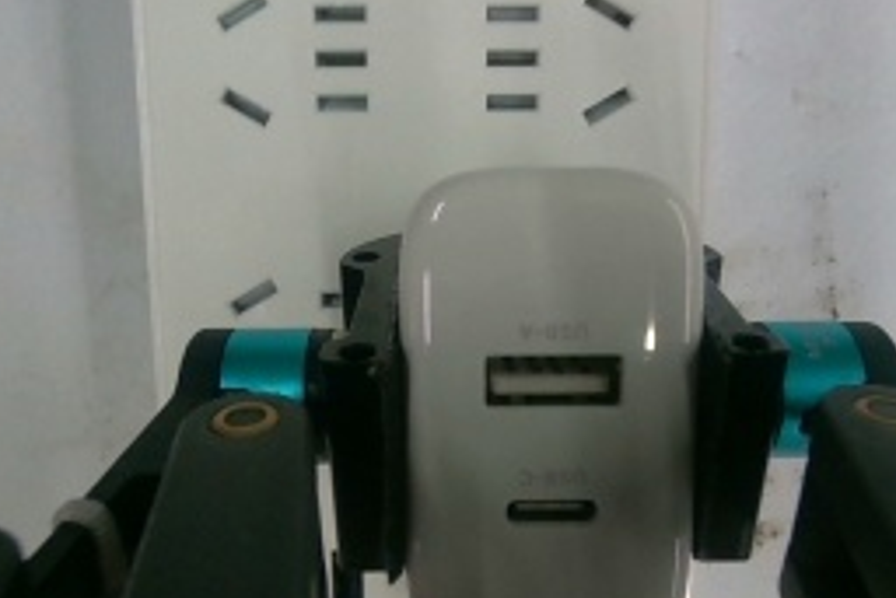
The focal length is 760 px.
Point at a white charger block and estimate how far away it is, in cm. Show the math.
Pixel: (551, 396)
Edge pixels: (411, 412), (691, 412)
Size in pixels = 691 - 411 = 280 px
Actual size ≈ 3.2 cm
Depth = focal length · actual size / size in pixels = 760 · 3.2 / 280 = 8.7 cm
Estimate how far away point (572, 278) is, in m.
0.083
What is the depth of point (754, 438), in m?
0.084
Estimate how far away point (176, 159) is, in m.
0.113
